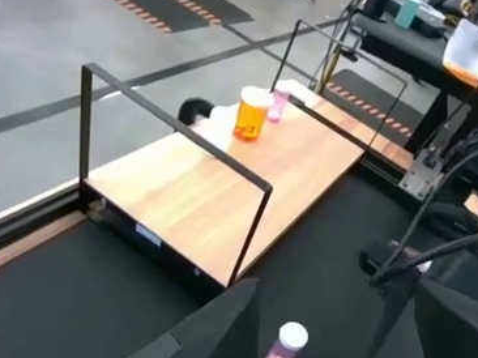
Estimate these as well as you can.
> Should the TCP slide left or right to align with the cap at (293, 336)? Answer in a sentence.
The cap at (293, 336) is positioned to the gripper's left.
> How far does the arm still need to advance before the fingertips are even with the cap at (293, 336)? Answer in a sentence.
The approach depth from the fingertips to the cap at (293, 336) is about 0.234 meters.
